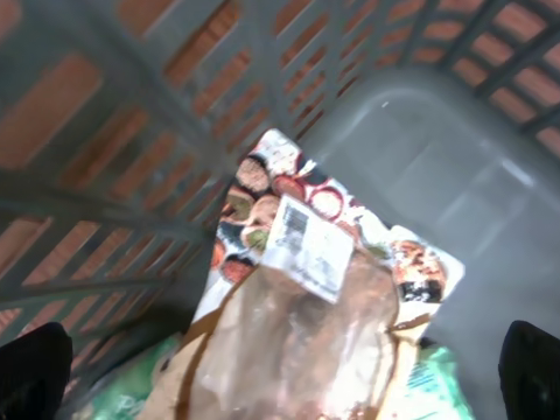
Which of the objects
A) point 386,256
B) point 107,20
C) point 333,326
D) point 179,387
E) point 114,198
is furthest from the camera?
point 386,256

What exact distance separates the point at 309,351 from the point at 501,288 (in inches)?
5.50

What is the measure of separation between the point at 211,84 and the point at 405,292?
172 millimetres

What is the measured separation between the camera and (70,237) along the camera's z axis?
4.41 inches

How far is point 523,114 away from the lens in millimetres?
225

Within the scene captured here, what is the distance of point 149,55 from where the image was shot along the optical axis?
0.09 metres

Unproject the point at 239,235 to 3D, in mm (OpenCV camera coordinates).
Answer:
(-19, 12, 183)

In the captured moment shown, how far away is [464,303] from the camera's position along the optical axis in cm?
24.3

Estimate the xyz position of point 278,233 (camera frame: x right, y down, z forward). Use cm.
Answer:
(-0.1, 1.2, 18.5)

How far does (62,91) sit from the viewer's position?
0.243 feet

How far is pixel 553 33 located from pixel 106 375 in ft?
0.99

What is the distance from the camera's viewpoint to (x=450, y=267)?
0.750ft

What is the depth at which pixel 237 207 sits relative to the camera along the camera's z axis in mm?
185

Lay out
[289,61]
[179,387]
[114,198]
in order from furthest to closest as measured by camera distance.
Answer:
1. [179,387]
2. [289,61]
3. [114,198]

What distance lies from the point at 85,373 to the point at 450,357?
219 mm

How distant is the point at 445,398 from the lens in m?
0.20

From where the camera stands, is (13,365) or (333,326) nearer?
(13,365)

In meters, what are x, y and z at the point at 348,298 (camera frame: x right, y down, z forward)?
(0.035, 0.046, 0.198)

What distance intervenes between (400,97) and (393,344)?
0.16 meters

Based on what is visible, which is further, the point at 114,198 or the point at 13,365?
the point at 114,198

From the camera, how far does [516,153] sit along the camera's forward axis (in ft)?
0.81

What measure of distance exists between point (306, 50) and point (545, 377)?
0.13 meters
